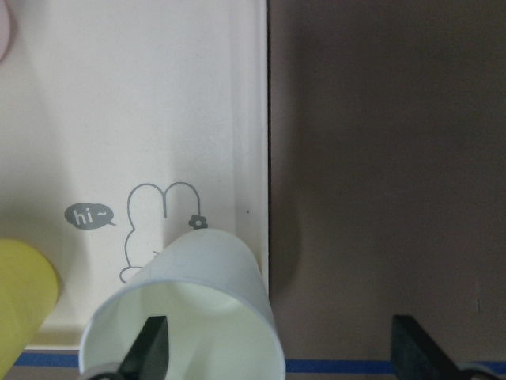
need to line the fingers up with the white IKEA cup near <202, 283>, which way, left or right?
Left, judging by the image.
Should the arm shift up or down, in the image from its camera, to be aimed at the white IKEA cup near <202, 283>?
Move up in the image.
